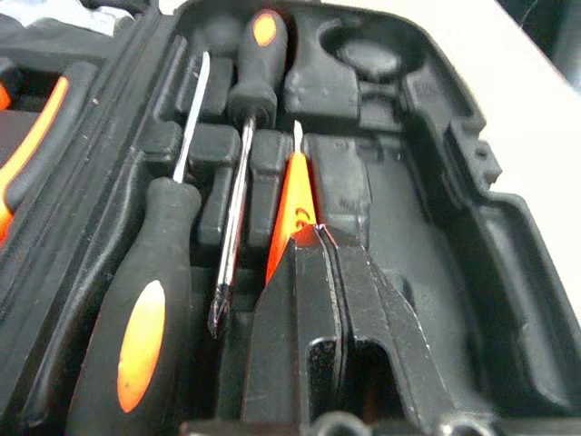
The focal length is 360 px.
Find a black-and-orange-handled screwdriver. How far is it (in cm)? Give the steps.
Location: (295, 215)
Edges: (280, 201), (313, 208)
Apparent span = √((313 − 280)² + (208 − 201)²) = 34 px
True span ≈ 1.1 cm
Depth = focal length × true span ÷ apparent span = 360 × 1.1 ÷ 34 = 11.6 cm
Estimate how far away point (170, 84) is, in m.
0.150
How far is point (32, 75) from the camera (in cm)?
15.4
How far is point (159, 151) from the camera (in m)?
0.126
